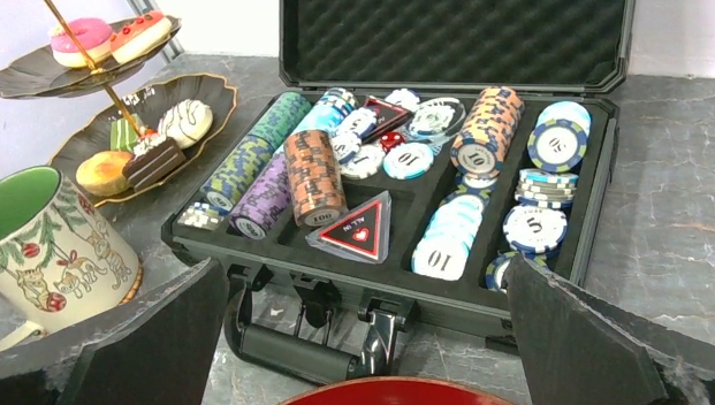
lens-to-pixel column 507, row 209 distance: 33.5 cm
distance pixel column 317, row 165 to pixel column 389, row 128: 8.3 cm
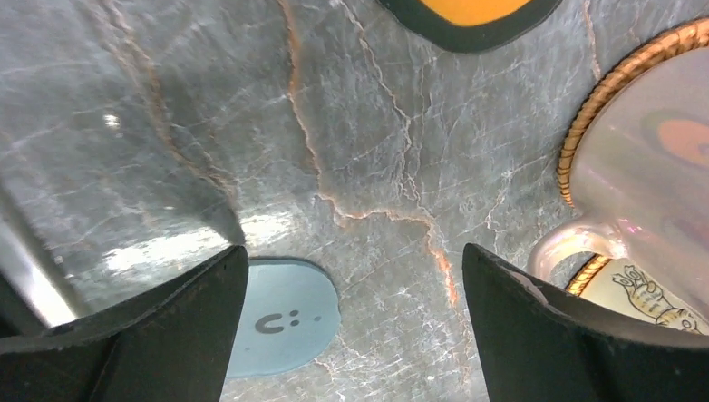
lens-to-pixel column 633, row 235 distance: 14.5 cm
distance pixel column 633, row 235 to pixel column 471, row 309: 6.9 cm
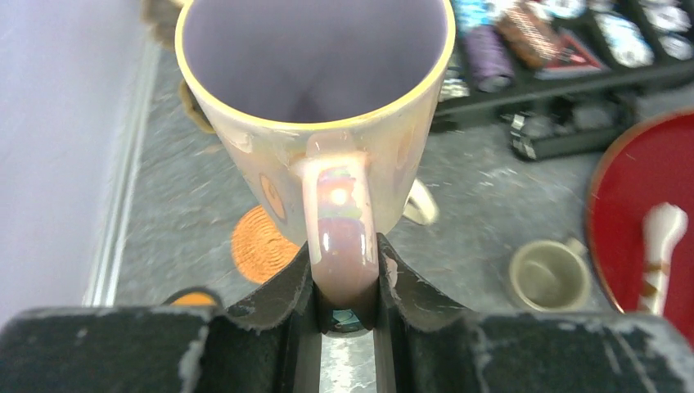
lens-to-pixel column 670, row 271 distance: 34.8 cm
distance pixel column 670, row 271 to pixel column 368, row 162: 40.4 cm
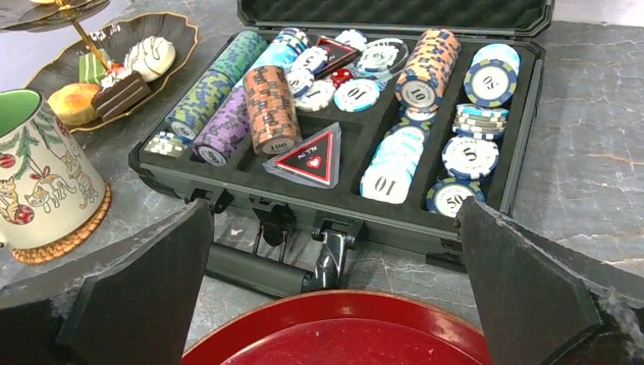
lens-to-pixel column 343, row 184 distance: 32.4 cm
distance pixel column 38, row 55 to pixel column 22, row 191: 49.2 cm
